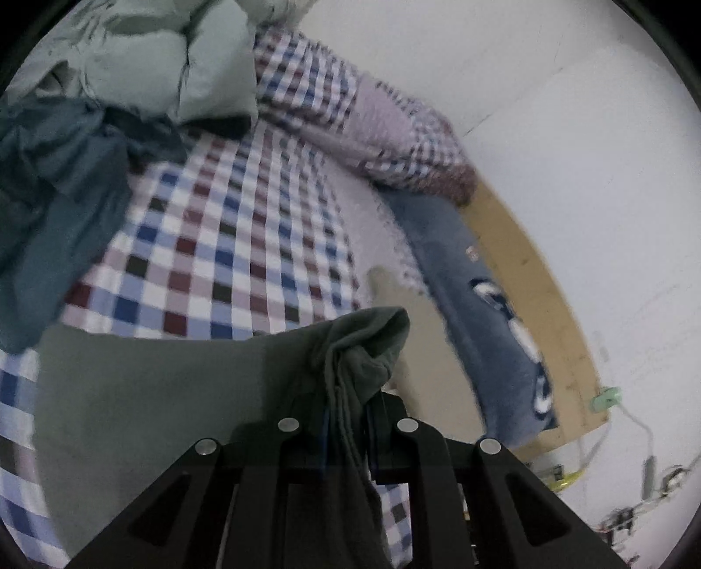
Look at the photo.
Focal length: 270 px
* **depth of point column 253, row 196:** 0.37m.
* **point column 332, row 182 z distance from camera:** 0.64m.
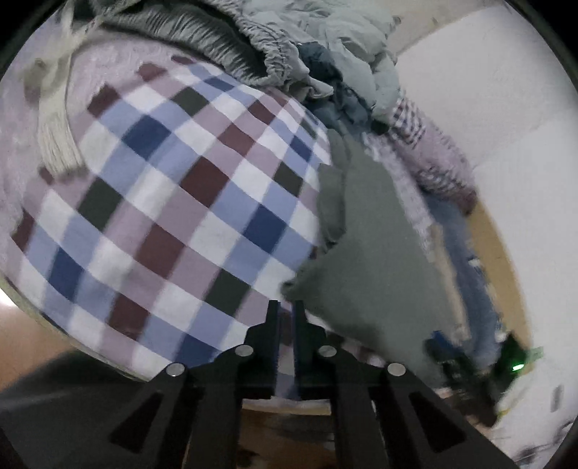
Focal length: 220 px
* **depth of point column 278, row 83:** 0.20m.
* **point column 455, row 267 z distance from camera:** 0.76m.
